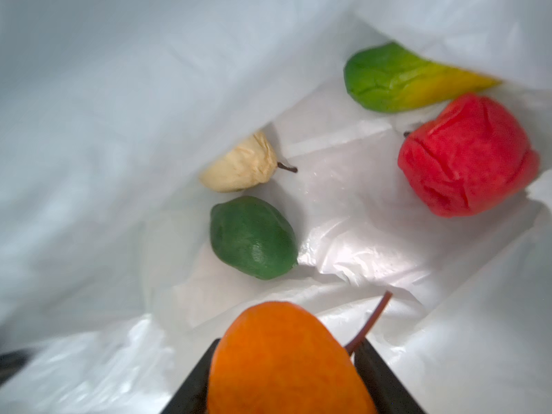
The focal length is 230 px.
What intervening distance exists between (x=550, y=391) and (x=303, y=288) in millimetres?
188

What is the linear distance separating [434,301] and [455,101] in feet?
0.459

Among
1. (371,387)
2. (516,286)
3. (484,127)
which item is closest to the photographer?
(371,387)

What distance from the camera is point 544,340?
15.3cm

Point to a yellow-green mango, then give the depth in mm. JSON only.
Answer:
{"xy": [408, 78], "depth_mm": 164}

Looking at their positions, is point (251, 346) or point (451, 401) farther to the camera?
point (451, 401)

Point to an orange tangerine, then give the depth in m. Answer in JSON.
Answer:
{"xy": [284, 369], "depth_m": 0.065}

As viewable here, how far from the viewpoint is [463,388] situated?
16.8cm

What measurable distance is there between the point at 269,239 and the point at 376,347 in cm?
12.8

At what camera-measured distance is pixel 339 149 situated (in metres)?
0.222

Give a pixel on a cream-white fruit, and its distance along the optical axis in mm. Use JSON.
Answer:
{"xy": [240, 167], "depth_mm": 209}

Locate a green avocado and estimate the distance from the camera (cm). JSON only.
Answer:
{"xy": [253, 237], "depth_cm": 19.1}

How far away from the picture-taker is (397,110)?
18.7 cm

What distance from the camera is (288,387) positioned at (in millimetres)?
61

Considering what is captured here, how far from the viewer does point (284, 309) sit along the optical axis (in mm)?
80

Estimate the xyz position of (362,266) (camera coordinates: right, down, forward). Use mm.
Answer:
(79, 51, 206)

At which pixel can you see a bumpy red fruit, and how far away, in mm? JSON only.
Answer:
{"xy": [466, 158], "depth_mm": 132}

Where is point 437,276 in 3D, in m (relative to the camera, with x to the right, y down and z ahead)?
(0.132, 0.053, 0.182)

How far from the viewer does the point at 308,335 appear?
0.072 metres

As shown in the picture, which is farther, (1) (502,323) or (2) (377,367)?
(1) (502,323)

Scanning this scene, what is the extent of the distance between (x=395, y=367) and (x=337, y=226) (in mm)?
121

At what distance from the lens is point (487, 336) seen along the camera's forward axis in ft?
0.543
